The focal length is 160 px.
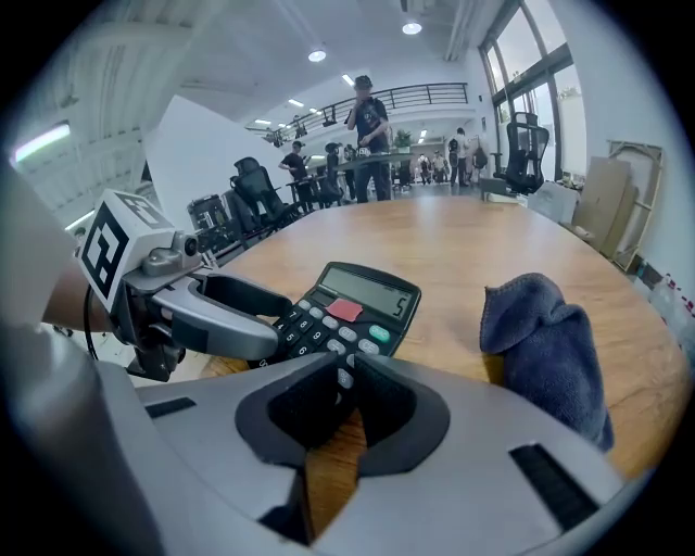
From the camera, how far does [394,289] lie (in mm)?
135

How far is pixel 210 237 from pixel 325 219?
111.4 centimetres

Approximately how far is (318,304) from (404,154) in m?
1.38

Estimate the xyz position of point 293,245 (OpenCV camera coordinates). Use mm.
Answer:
(-156, -79, 450)

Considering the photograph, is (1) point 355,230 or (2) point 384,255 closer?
(2) point 384,255

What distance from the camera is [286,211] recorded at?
193.5cm

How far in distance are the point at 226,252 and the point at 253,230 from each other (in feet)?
2.40

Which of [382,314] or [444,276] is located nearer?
[382,314]

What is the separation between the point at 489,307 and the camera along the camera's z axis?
0.09 m

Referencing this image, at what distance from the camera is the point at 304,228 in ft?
2.00

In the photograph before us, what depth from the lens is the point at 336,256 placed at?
0.32 m

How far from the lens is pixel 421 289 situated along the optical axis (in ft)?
0.63

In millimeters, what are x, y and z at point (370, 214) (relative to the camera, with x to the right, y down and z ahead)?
(84, -220, 585)

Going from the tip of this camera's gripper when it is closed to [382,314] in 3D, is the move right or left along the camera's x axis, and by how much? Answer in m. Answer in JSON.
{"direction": "right", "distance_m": 0.034}

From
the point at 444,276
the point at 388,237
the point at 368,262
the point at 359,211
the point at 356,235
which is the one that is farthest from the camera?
the point at 359,211

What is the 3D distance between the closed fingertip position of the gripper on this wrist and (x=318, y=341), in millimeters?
21

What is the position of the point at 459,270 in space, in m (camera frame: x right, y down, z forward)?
(0.158, -0.004, 0.206)

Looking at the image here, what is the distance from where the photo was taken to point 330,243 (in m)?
0.40

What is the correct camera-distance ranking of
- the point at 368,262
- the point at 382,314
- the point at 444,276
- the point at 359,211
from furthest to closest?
the point at 359,211
the point at 368,262
the point at 444,276
the point at 382,314

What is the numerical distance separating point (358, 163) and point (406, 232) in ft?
4.09

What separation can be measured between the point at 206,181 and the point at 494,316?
4.08 m

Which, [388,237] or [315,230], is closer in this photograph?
[388,237]

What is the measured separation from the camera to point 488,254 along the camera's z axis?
223 millimetres

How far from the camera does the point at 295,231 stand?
0.59 m

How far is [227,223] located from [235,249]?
63.79 inches

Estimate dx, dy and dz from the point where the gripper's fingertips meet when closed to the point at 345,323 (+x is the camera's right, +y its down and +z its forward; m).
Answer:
(0.005, -0.013, 0.022)
